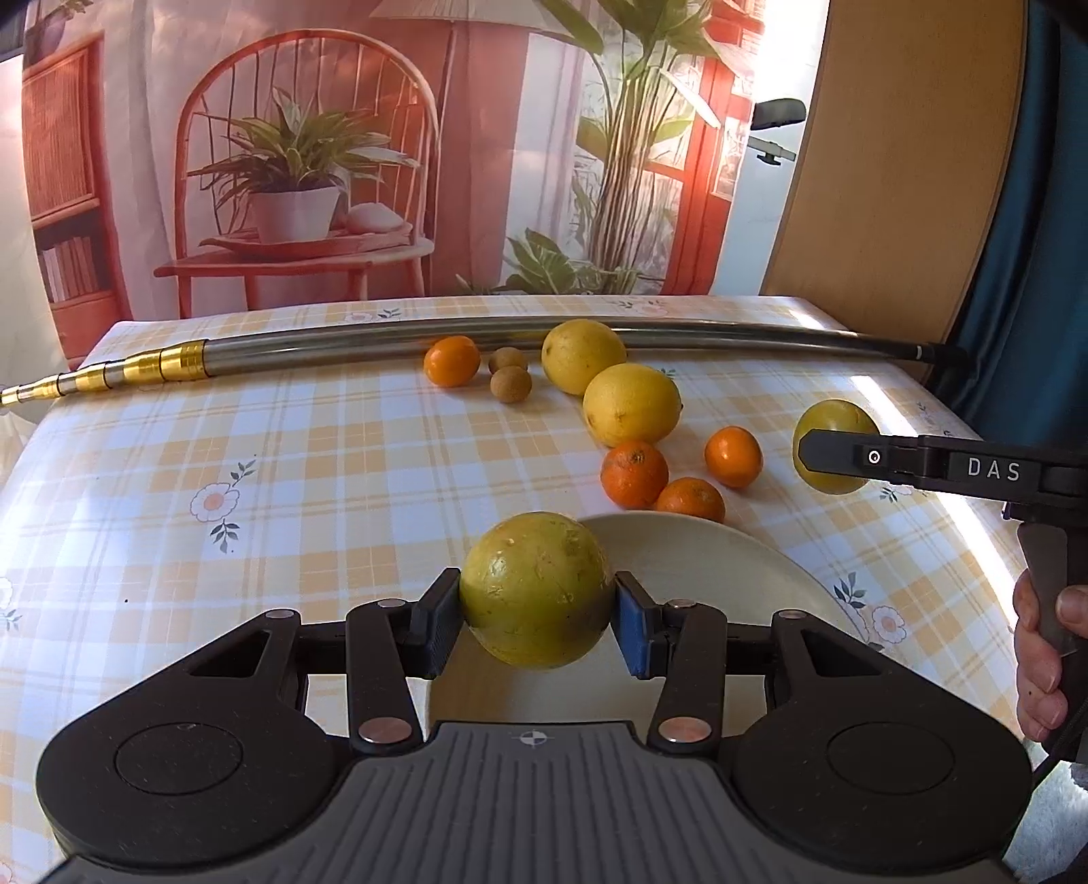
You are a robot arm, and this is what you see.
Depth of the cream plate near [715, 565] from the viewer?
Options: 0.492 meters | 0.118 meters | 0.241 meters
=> 0.241 meters
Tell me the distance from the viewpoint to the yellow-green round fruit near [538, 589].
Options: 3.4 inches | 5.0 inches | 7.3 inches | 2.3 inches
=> 5.0 inches
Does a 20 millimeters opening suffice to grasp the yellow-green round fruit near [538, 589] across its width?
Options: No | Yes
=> No
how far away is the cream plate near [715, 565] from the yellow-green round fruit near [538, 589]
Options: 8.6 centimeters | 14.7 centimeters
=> 14.7 centimeters
